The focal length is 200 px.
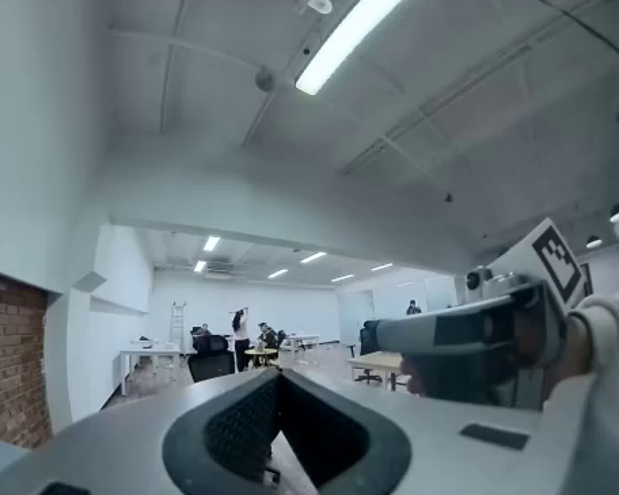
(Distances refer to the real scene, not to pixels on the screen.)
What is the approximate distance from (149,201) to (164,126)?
873mm

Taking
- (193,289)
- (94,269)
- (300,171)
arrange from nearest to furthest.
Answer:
(94,269) → (300,171) → (193,289)

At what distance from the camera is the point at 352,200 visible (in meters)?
3.229

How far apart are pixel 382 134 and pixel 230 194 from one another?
5.678ft

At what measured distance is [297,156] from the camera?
2791 mm

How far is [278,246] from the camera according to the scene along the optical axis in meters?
2.438

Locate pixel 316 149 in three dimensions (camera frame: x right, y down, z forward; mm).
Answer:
(127, -1363, 2773)

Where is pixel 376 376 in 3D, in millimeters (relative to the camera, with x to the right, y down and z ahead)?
(1320, 2351, 3360)

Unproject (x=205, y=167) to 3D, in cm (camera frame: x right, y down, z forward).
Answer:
(-108.1, -88.6, 196.5)

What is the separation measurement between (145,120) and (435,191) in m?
4.823

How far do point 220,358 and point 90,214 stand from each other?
1.693 m

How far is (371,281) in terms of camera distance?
612.6cm

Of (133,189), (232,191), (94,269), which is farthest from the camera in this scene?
(232,191)

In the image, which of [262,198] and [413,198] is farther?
[413,198]

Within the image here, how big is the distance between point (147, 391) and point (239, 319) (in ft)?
7.684

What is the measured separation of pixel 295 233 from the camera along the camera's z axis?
240.0 cm

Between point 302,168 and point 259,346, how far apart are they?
10.076 ft

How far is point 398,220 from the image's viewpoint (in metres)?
3.956

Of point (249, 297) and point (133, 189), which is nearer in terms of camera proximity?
point (133, 189)

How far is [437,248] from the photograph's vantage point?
4812 mm

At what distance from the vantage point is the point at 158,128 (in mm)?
1662

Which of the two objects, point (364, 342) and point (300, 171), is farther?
point (364, 342)

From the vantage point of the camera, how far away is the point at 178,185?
1742 mm
